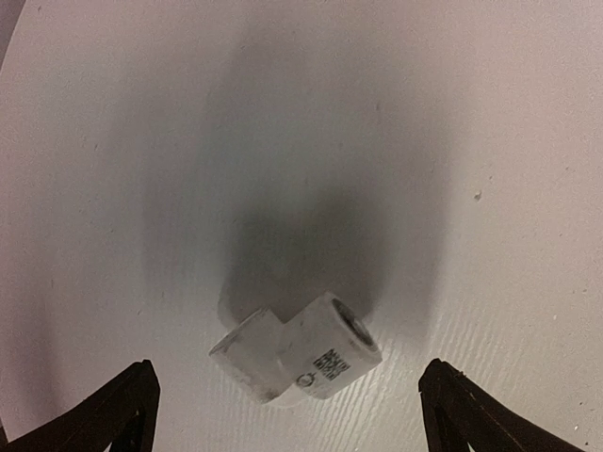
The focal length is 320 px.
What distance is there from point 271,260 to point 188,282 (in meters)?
0.044

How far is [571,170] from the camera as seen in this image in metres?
0.124

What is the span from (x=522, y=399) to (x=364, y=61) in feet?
0.669

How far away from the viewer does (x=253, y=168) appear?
0.143m

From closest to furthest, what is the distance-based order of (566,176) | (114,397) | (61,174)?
1. (114,397)
2. (566,176)
3. (61,174)

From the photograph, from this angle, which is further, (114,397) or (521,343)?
(521,343)

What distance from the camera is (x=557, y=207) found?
12.6cm

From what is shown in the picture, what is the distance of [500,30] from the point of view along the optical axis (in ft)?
0.410

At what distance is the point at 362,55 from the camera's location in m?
0.135

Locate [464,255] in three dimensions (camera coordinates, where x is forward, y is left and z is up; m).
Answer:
(0.134, -0.080, -0.016)

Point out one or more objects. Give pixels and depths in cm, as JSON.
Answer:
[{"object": "fitting", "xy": [297, 363], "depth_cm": 11.1}]

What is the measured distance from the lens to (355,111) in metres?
0.137

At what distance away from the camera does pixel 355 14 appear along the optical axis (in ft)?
0.440

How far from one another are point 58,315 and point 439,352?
22.5 cm

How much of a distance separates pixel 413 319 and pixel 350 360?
4.8 cm

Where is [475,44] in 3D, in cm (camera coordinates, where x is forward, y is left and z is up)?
(12.8, -9.2, 8.9)

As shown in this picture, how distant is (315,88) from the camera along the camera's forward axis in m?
0.138

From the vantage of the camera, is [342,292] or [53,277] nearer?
[342,292]
